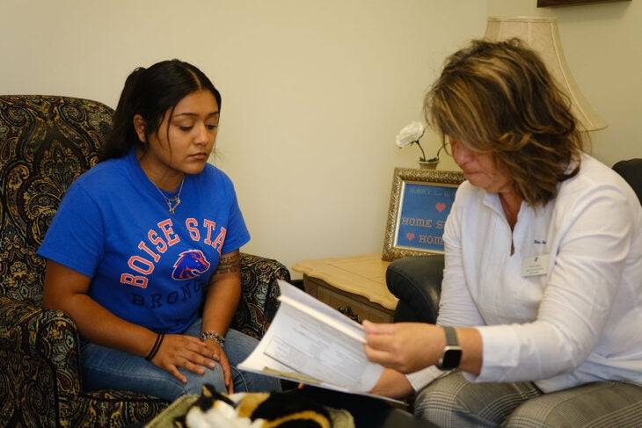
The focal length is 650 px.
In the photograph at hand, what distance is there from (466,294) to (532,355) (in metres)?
0.41

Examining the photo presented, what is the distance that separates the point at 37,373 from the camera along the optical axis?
135 cm

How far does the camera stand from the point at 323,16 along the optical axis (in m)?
2.56

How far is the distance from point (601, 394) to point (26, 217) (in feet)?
4.54

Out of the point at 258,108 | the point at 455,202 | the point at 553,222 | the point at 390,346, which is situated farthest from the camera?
the point at 258,108

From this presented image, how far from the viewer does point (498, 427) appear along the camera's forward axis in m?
1.27

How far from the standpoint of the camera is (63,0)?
2.01 m

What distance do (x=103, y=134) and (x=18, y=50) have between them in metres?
0.44

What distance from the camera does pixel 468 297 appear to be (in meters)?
1.46

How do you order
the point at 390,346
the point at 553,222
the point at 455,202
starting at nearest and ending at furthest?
the point at 390,346 → the point at 553,222 → the point at 455,202

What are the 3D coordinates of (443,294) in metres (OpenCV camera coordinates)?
(0.28, 0.19, 1.50)

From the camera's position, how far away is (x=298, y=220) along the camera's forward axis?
2678mm

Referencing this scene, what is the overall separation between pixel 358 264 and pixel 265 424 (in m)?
1.58

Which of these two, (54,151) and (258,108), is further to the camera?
(258,108)

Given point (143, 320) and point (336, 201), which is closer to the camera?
point (143, 320)

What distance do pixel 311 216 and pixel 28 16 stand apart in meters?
1.28

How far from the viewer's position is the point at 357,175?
2.80 meters

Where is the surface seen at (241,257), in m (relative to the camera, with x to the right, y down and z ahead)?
(-0.22, 0.12, 1.81)

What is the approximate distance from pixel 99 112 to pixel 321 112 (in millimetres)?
1014

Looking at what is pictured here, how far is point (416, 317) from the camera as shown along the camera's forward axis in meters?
1.77

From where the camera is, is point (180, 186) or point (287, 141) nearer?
point (180, 186)

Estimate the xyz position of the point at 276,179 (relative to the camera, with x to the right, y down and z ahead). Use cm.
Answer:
(-18, -14, 258)

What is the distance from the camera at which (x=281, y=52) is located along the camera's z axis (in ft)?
8.16
